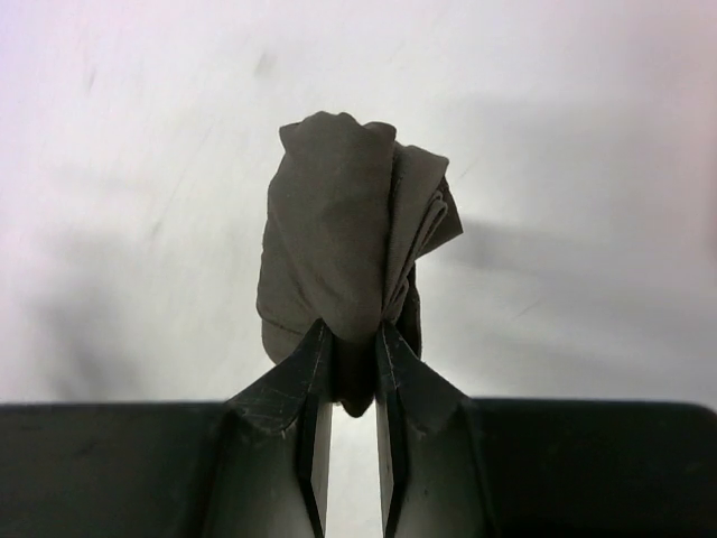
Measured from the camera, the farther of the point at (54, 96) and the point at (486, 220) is the point at (54, 96).
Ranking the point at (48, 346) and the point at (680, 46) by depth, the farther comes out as the point at (48, 346).
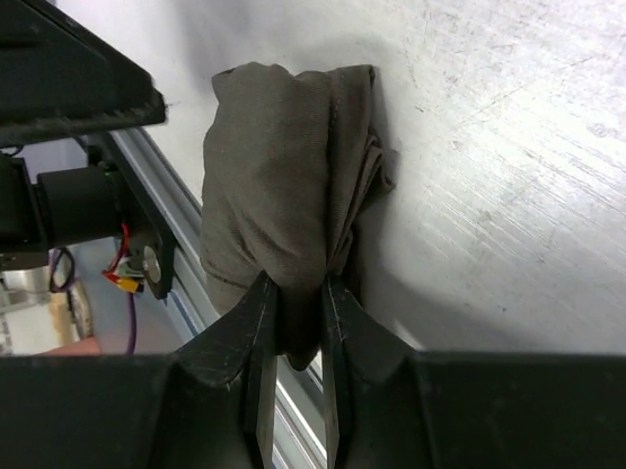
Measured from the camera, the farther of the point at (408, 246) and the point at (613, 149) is the point at (408, 246).
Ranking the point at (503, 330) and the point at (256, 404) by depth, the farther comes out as the point at (503, 330).
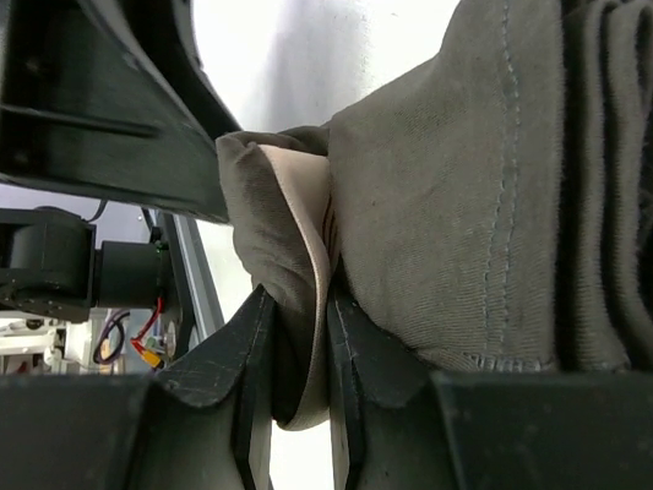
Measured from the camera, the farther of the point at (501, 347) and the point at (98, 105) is the point at (98, 105).
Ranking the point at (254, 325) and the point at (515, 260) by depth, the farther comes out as the point at (254, 325).
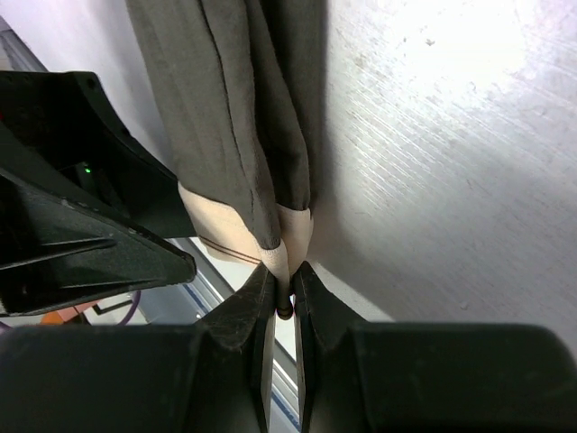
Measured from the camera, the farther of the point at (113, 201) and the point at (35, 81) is the point at (113, 201).
